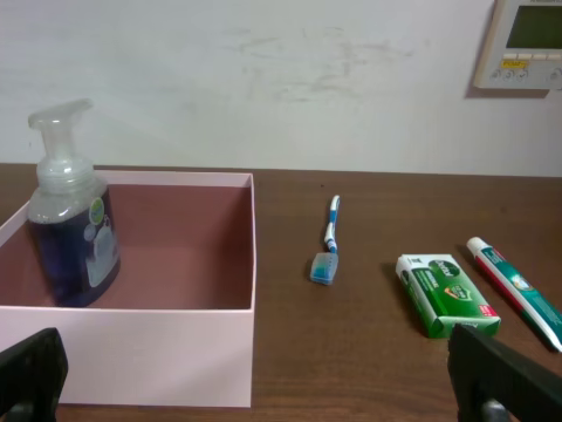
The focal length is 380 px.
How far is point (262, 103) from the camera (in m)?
0.580
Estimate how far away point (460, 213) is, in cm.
51.0
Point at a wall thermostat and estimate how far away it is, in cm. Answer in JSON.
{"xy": [537, 28], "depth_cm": 50.6}
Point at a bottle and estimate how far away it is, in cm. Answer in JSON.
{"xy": [69, 212], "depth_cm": 29.7}
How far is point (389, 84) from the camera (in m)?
0.562
